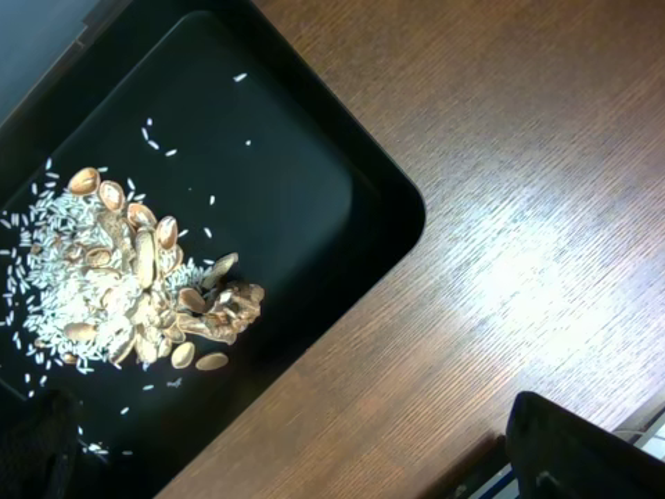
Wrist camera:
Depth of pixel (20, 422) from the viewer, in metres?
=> About 0.071 m.
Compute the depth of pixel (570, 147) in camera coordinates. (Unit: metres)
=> About 0.304 m.
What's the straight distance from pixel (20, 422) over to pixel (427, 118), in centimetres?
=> About 26.2 cm.
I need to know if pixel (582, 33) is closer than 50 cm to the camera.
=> Yes.
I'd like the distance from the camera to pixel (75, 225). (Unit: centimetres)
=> About 24.9 cm.
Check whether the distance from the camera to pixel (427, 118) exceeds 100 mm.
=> Yes.
